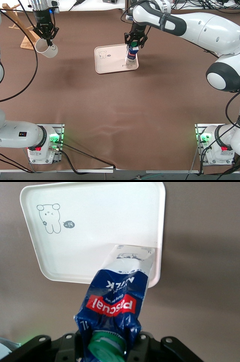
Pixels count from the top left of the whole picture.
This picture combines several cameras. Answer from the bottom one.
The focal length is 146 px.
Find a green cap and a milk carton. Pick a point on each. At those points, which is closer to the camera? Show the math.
Green cap: pixel (106, 343), depth ≈ 10.8 cm
Milk carton: pixel (118, 302), depth ≈ 13.1 cm
Compare the depths: 10.8 < 13.1
Closer: green cap
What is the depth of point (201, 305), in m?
0.325
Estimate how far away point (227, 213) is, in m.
0.244
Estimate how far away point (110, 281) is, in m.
0.157
